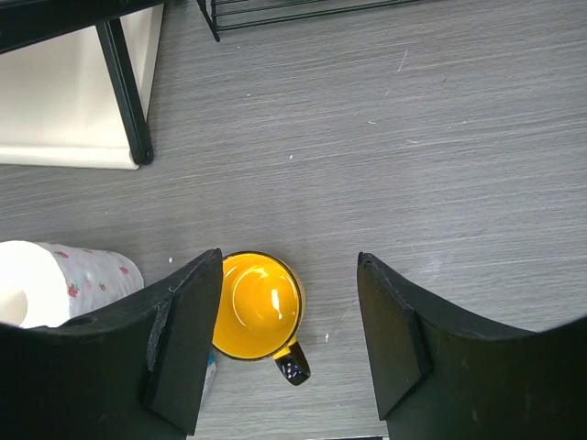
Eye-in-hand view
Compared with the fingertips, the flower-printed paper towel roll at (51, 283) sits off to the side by 187 mm to the left.
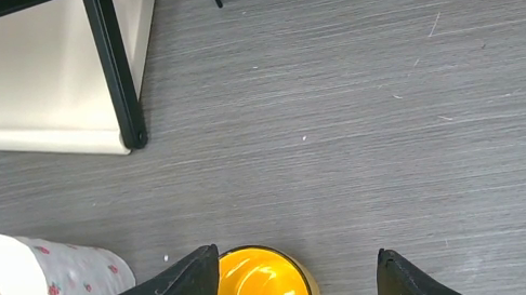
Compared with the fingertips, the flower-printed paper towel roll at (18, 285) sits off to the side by 195 mm to the left.
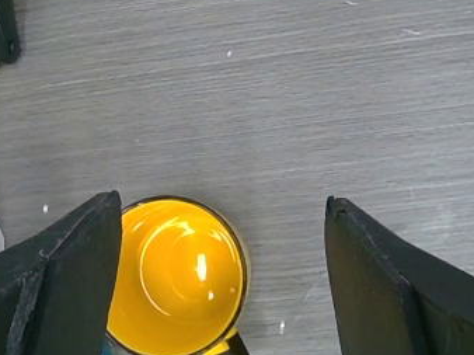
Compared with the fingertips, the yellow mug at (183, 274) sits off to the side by 29 mm to the left.
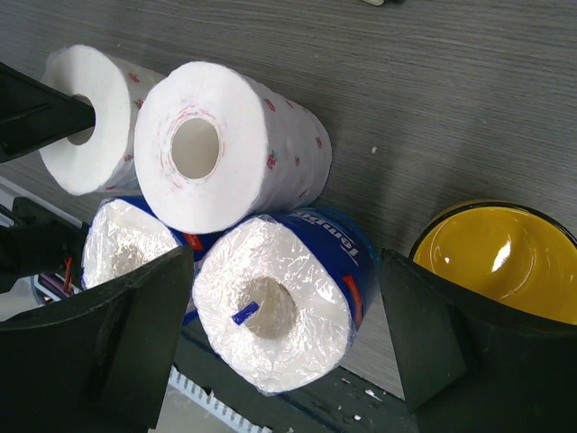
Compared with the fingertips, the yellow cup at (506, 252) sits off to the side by 157 mm to the right.
